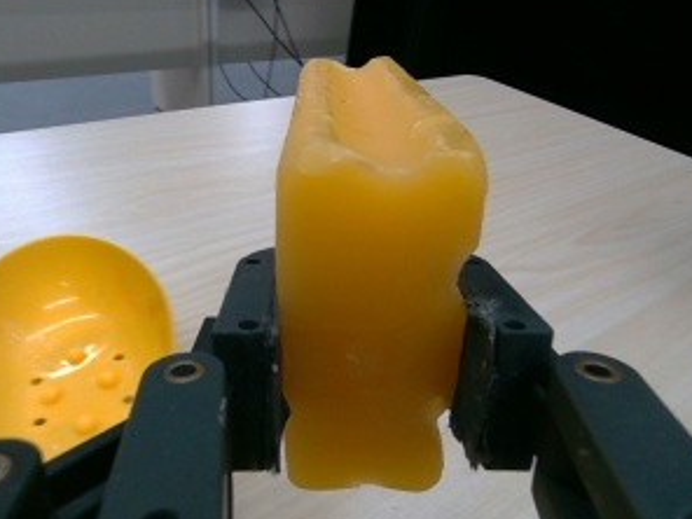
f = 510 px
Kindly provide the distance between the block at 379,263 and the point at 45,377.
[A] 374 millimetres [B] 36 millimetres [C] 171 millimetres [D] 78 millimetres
C

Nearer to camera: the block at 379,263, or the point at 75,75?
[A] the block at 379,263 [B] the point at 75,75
A

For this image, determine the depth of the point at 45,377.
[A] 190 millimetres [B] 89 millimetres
A

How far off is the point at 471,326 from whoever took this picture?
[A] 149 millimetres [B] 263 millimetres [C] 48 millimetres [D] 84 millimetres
D

